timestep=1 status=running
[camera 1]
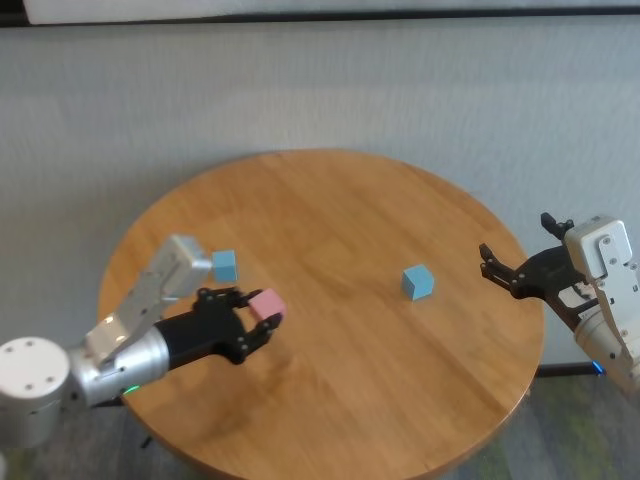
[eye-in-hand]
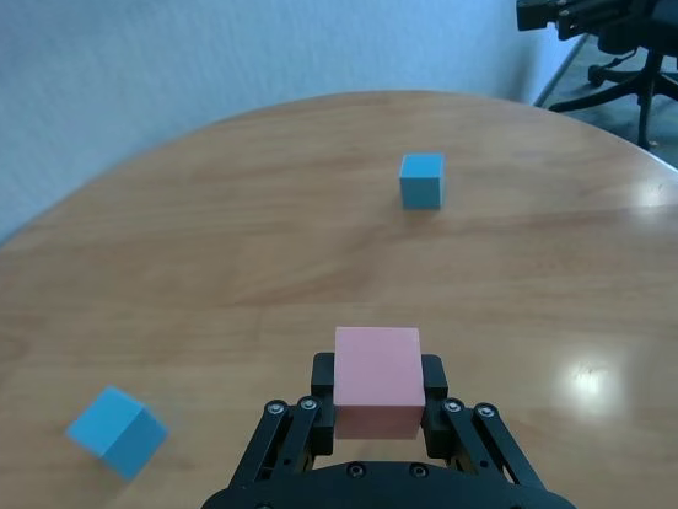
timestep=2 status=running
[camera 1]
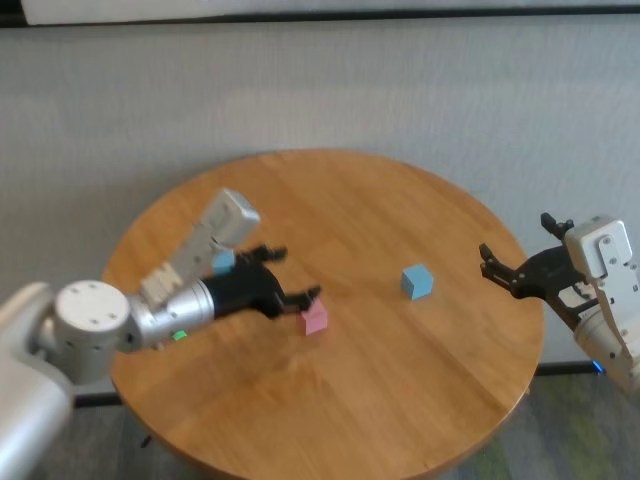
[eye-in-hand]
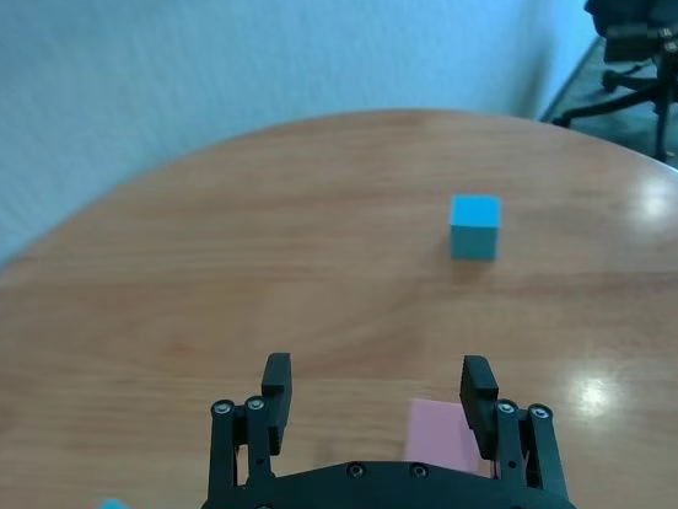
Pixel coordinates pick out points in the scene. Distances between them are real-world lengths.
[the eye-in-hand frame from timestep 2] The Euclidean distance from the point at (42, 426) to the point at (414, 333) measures 222 millimeters.
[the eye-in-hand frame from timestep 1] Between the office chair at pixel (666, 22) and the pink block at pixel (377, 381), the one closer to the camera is the pink block.
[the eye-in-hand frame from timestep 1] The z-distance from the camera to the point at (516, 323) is 279 millimeters.
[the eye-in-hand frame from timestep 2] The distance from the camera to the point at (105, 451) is 262 millimeters.
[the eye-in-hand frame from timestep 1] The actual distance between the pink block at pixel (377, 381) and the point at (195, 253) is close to 259 millimeters.
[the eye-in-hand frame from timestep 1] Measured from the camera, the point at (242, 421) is 266 millimeters away.
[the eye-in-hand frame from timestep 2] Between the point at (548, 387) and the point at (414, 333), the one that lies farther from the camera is the point at (414, 333).
